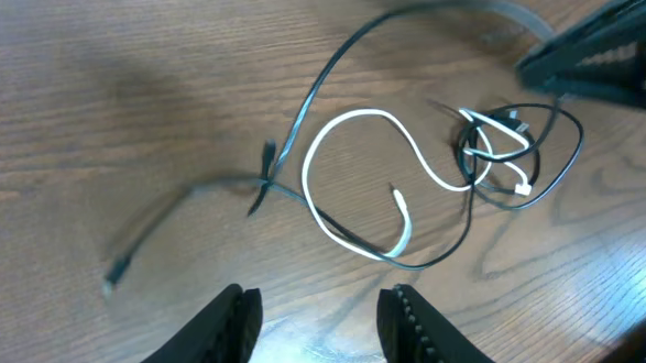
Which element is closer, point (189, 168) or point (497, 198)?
point (189, 168)

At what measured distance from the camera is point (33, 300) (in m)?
0.277

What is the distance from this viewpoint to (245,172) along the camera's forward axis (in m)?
0.351

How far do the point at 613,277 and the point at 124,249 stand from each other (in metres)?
0.554

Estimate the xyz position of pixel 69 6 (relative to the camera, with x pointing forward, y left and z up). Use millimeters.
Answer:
(345, 249, 173)

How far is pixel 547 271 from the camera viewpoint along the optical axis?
41.9 centimetres

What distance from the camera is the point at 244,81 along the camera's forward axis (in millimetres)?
375

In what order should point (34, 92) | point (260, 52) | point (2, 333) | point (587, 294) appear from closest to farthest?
1. point (2, 333)
2. point (34, 92)
3. point (260, 52)
4. point (587, 294)

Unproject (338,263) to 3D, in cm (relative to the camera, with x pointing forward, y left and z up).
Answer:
(35.3, -1.5, -8.0)

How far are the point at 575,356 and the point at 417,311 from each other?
0.444 meters

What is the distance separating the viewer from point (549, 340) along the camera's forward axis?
39.5 centimetres

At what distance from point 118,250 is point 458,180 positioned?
357mm

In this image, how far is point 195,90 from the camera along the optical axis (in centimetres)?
35.8

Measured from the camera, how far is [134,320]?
293mm

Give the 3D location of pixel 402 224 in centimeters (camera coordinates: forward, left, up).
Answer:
(38.2, -8.4, -4.6)

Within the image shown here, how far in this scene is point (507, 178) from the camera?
0.438 m

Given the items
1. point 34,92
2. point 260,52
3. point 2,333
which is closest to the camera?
point 2,333

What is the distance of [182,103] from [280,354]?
25.4 centimetres

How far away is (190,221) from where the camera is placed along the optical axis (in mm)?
325

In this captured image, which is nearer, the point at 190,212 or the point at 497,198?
the point at 190,212

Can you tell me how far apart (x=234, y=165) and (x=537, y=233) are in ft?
1.187

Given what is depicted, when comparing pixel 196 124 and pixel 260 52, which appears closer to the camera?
pixel 196 124

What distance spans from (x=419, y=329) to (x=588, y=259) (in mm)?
482
